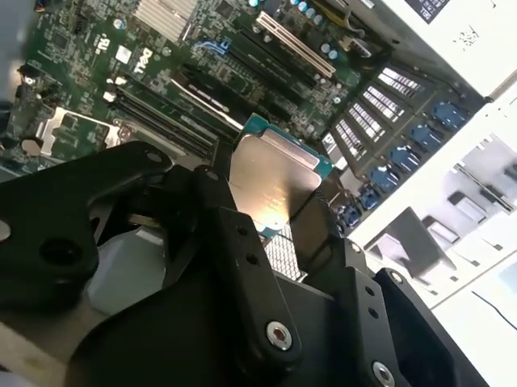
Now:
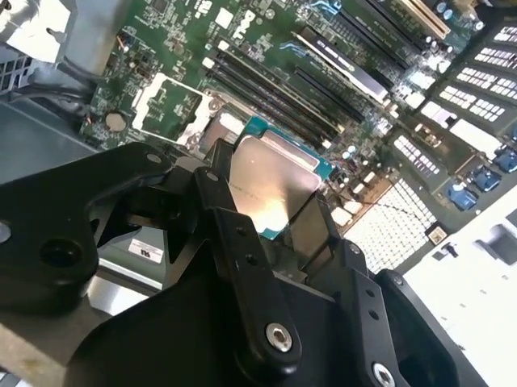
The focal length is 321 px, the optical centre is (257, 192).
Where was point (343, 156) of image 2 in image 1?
hidden
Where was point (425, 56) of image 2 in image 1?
[320, 90]
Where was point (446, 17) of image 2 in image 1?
[331, 57]
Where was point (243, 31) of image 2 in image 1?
[143, 66]
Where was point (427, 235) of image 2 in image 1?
hidden
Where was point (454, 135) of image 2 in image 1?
[334, 170]
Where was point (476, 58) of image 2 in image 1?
[364, 95]
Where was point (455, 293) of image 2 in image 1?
hidden
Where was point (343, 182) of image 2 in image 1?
hidden
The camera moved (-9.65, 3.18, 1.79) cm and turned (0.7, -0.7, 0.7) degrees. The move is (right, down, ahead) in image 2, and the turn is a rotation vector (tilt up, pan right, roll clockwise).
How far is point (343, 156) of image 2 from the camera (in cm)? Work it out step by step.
In image 1: hidden, so can't triangulate
Estimated depth ≈ 35.3 cm
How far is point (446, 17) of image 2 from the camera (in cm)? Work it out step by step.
In image 1: (331, 57)
Lens distortion: small
Without the rotation = (331, 57) rotated by (-0.7, 0.7, -0.7) degrees = (333, 60)
Shift in x = 333 - 446 = -113 px
Pixels from centre = 333 - 257 = 76 px
Depth = (focal length · move right - pixels from centre · move ahead) / shift = (321 · (-9.65) - 76 · 1.79) / (-113) = (-3097.65 - 136.04) / (-113) = -3233.69 / (-113) = 28.6 cm
